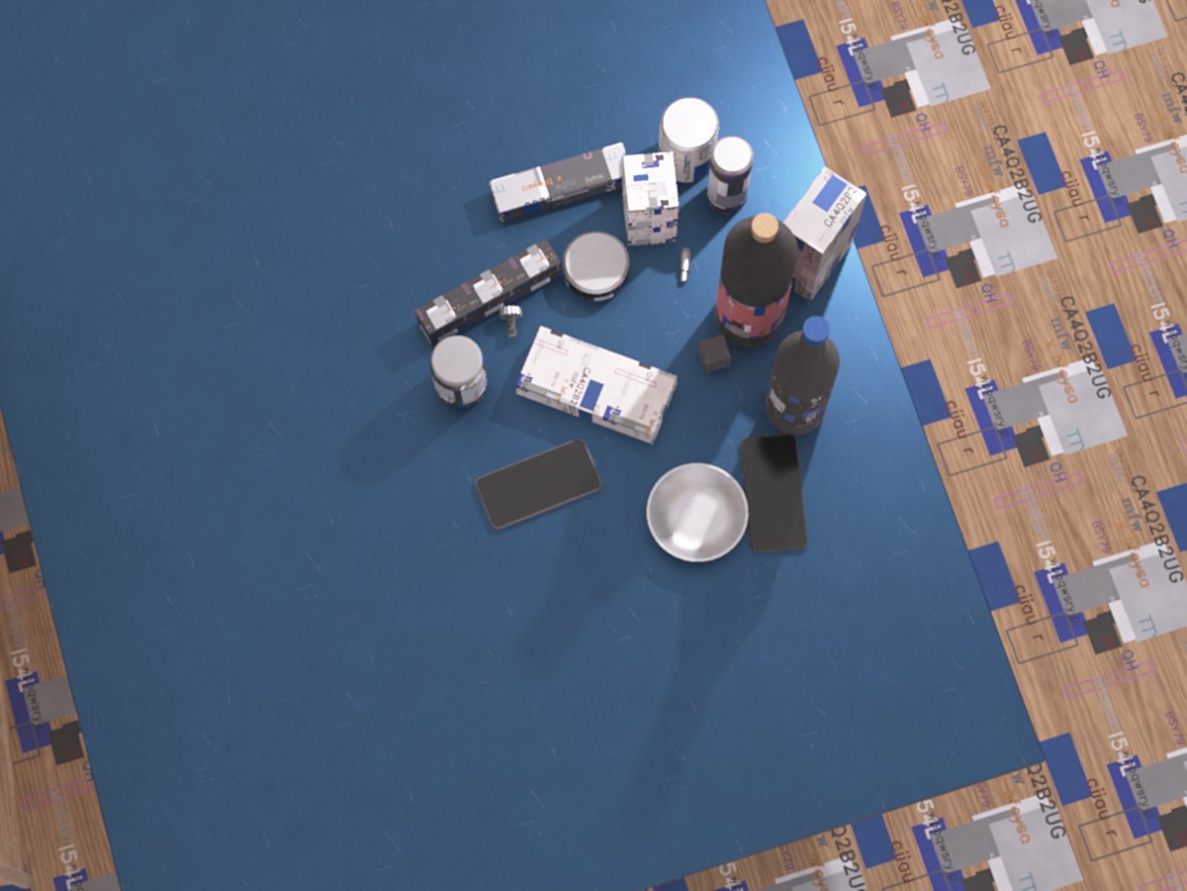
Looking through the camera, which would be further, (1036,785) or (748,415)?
(1036,785)

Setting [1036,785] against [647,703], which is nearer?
[647,703]

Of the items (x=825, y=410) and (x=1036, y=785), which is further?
(x=1036, y=785)

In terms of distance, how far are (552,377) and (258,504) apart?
401mm

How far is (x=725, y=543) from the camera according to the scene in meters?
2.78

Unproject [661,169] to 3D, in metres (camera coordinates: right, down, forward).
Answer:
(0.085, -0.344, 2.801)

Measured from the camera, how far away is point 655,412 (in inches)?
110.32

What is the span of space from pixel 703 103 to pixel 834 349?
399mm

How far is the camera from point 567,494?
2.80 metres

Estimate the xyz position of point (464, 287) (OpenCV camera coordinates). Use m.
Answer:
(-0.163, -0.200, 2.841)

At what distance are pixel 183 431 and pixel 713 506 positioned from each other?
0.68 metres

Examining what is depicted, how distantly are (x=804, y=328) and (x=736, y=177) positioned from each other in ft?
1.06

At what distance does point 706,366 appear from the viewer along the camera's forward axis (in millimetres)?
2832

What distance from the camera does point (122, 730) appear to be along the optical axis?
2.73 meters

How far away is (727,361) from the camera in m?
2.84

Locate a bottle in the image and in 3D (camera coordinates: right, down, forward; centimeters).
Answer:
(802,378), at (24.6, -7.9, 263.7)

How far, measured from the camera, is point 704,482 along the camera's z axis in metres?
2.81

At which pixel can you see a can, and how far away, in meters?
[595, 265], 2.859 meters

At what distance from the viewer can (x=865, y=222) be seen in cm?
358.6
